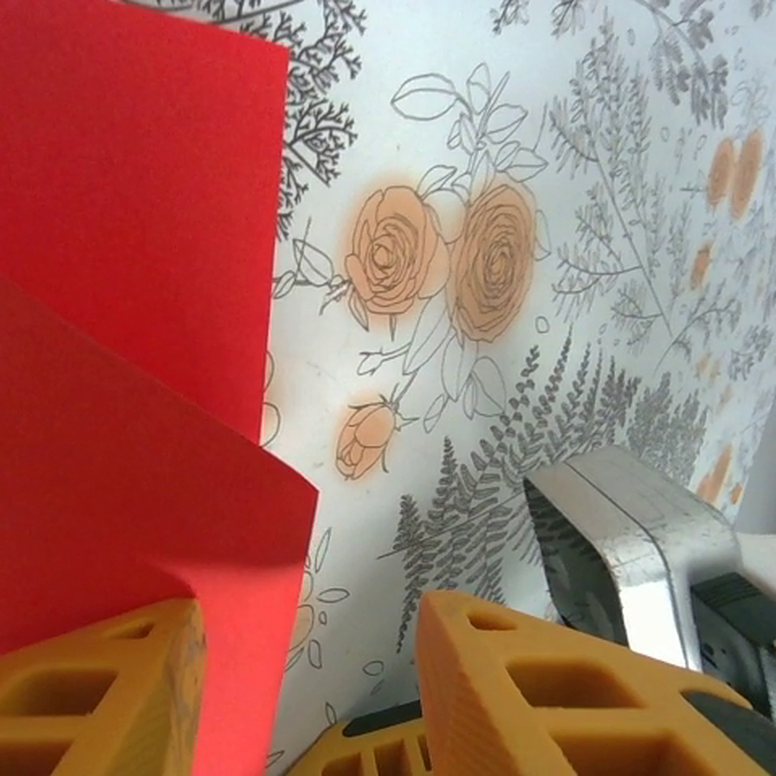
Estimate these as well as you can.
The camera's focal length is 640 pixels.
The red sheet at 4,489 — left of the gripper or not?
Yes
